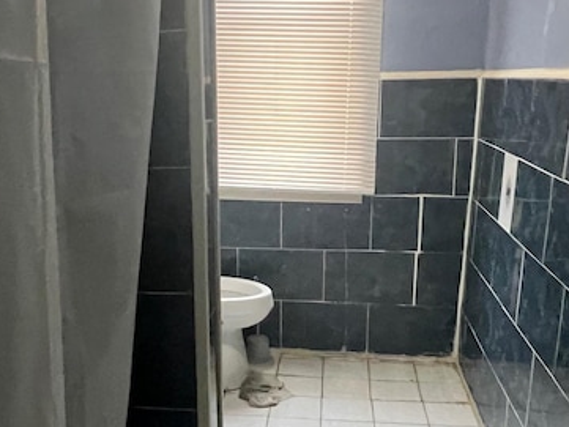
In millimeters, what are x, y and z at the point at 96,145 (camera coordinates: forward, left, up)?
(879, 238, 86)

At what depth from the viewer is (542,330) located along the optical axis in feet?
6.13

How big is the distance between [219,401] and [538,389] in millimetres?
1003

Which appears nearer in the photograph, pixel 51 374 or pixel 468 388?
pixel 51 374

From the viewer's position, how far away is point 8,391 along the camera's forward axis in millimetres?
618

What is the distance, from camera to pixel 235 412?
2.58 meters

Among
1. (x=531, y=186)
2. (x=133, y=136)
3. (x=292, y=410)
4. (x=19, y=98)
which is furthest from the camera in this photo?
(x=292, y=410)

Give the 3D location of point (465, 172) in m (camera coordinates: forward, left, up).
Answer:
(2.83, -0.71, 0.16)

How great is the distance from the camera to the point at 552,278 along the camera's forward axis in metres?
1.80

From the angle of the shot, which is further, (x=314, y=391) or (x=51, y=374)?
(x=314, y=391)

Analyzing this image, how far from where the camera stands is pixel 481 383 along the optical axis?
255cm

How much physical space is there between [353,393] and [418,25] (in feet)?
4.70

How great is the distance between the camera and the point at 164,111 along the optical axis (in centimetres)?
109

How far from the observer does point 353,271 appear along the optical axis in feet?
9.73

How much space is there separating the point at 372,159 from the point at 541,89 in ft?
3.12

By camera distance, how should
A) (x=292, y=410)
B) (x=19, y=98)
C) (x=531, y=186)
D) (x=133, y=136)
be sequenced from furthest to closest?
(x=292, y=410) → (x=531, y=186) → (x=133, y=136) → (x=19, y=98)

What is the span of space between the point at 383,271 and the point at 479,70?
2.86ft

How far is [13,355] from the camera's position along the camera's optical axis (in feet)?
2.03

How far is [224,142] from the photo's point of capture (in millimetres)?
2951

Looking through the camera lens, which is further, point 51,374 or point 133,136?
point 133,136

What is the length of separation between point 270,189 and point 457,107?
80cm

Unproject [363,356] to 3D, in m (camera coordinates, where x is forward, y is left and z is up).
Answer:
(3.04, -0.34, -0.62)

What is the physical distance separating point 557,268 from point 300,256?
1.34 m
